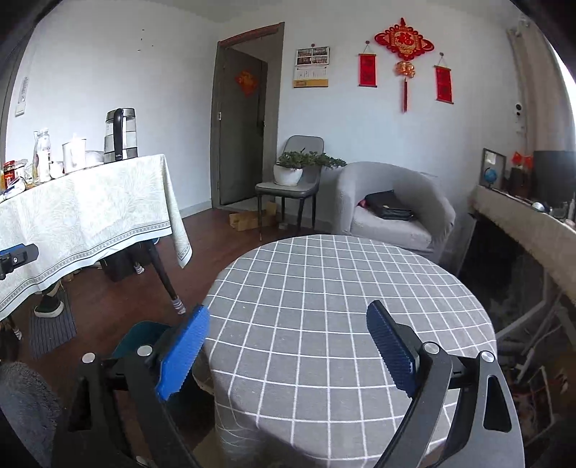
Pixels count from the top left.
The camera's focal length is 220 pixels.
what depth is the surface at (285, 59) at
(Unit: meters) Leave out the unit.

1.5

Estimate the distance that separates the surface at (282, 177) and the surface at (365, 283). (Unit: meters) Leave out the unit.

1.4

Find the distance between the surface at (202, 185) and the camera. (Unit: meters) Leave out the unit.

2.3

From where this photo was taken, how far away is the surface at (282, 177) in meters? Leave out the unit.

1.6

Compute the depth of the surface at (278, 220) in camera coordinates. (Unit: meters) Leave out the unit.

2.1

Along the viewing direction, how far away is the surface at (413, 87) in meters? Leave out the unit.

1.2

